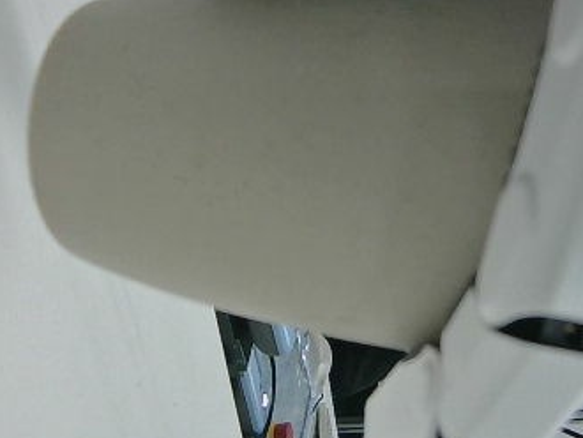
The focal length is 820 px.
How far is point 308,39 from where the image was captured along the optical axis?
0.356 feet

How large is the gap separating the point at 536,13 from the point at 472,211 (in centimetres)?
2.5

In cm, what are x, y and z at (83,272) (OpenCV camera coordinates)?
(-9.0, 2.3, 36.9)

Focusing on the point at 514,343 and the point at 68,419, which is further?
the point at 68,419

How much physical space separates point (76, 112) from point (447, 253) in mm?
62

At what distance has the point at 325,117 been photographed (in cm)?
10.5

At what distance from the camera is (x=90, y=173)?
0.414 ft

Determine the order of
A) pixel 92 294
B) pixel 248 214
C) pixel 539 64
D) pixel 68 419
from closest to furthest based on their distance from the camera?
1. pixel 539 64
2. pixel 248 214
3. pixel 68 419
4. pixel 92 294

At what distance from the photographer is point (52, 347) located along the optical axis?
1.114 feet

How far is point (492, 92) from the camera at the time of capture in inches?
3.79

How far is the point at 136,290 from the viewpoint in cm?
42.5

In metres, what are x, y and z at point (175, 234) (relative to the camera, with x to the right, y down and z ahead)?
(-0.017, 0.002, 0.121)

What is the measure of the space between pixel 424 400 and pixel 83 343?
28.1 cm

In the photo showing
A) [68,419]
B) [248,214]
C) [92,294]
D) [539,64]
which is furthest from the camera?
[92,294]

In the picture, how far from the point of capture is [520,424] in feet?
0.323

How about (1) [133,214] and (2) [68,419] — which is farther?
(2) [68,419]

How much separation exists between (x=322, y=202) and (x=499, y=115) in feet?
0.083

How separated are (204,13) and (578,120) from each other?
0.063m

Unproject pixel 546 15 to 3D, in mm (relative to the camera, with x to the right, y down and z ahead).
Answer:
(31, -25, 95)

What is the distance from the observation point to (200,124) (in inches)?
4.51

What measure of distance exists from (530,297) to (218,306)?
57 mm

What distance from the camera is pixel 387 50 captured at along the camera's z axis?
10.3cm
